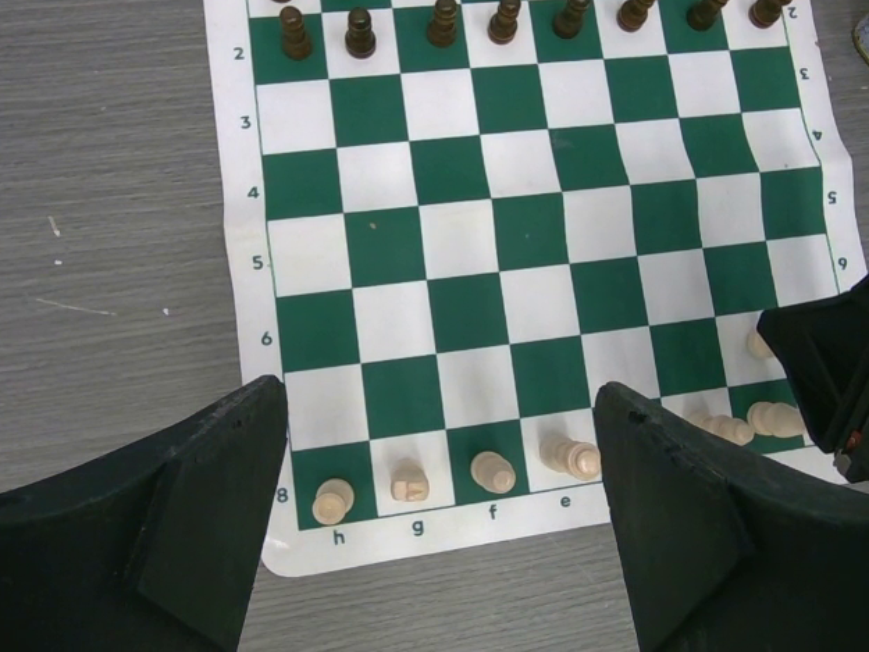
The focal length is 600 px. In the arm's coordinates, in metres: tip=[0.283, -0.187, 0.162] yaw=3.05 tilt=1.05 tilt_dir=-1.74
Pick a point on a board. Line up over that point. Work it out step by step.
Board: at (529, 213)
Going straight down, the gripper lands at: (405, 410)
Offset right in the image ≈ 0.061 m
Offset up in the image ≈ 0.100 m
Image right, in the arm's axes = (cos(yaw), sin(yaw)) = (cos(3.05), sin(3.05)) = (-0.996, 0.091)
Image up, in the arm's axes = (-sin(yaw), cos(yaw)) = (-0.091, -0.996)
Move = offset right · image right + offset up · image up = 0.061 · (-0.996, 0.091) + 0.100 · (-0.091, -0.996) = (-0.070, -0.094) m
Goal = tip + move = (0.283, -0.187) + (-0.070, -0.094) = (0.213, -0.281) m
Distance to move = √((-0.070)² + (-0.094)²) = 0.117 m
Lined up before moving (within 0.02 m)? 0.117 ≥ 0.02, so no
